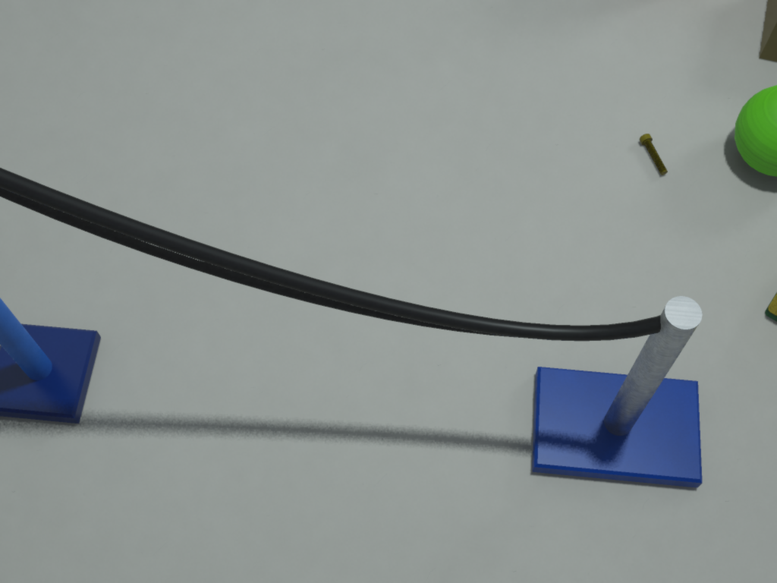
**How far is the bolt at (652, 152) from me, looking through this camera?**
77.8 centimetres.

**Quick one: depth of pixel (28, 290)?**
73.5 centimetres.

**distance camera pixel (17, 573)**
64.2 centimetres.

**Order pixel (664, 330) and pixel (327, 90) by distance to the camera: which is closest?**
Pixel (664, 330).

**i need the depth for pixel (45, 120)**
80.5 centimetres.

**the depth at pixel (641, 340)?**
71.3 centimetres.

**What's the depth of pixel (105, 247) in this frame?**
75.1 centimetres.

